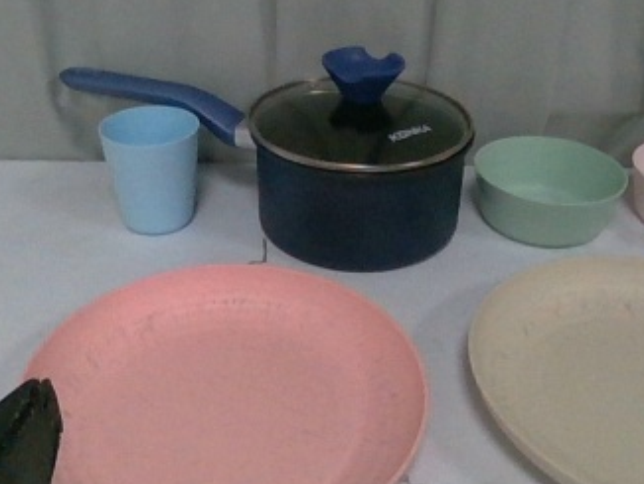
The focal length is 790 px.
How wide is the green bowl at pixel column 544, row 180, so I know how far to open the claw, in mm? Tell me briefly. 112 millimeters wide.
